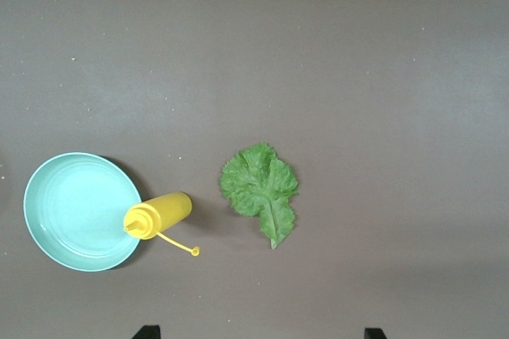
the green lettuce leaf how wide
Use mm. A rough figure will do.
141

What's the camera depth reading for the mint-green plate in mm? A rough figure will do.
576

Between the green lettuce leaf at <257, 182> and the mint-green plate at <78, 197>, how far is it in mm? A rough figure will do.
304

